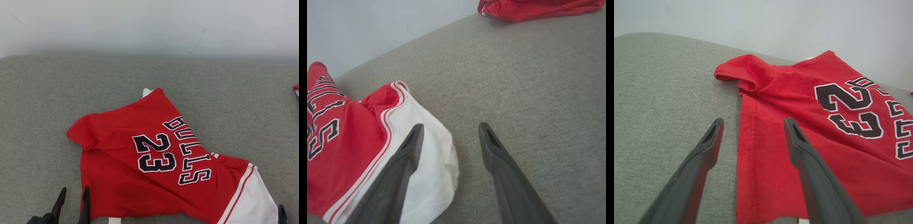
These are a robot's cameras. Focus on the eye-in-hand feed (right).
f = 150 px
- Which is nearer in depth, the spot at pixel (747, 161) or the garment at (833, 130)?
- the spot at pixel (747, 161)
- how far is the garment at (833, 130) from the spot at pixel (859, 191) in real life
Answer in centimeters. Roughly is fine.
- about 7 cm
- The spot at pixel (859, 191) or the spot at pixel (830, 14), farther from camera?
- the spot at pixel (830, 14)
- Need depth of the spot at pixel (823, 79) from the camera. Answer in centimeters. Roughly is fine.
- about 23 cm
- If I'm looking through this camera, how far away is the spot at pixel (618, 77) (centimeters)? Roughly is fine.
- about 18 cm
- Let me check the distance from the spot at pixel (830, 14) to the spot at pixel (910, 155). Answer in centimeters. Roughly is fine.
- about 48 cm
